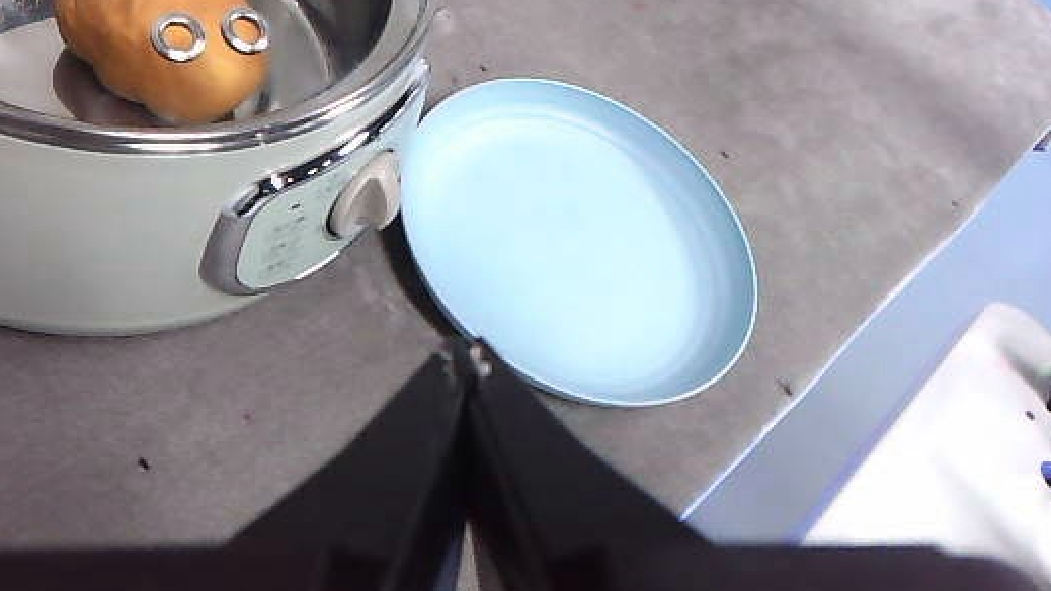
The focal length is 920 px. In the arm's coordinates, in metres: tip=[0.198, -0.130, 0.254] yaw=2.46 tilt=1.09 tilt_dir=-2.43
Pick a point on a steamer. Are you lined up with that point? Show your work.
Steamer: pixel (47, 227)
Where the gripper would land if lowered straight down: below the image
Error right in the image ≈ -0.090 m
Error up in the image ≈ 0.116 m
Image right, in the arm's axes = (cos(yaw), sin(yaw)) = (cos(2.46), sin(2.46)) = (-0.777, 0.630)
Image up, in the arm's axes = (-sin(yaw), cos(yaw)) = (-0.630, -0.777)
Move = error right × image right + error up × image up = -0.090 × (-0.777, 0.630) + 0.116 × (-0.630, -0.777) = (-0.003, -0.147) m
Goal = tip + move = (0.198, -0.130) + (-0.003, -0.147) = (0.195, -0.277) m
Length of the move = √((-0.003)² + (-0.147)²) = 0.147 m
Lined up (within 0.02 m)? 0.147 ≥ 0.02, so no
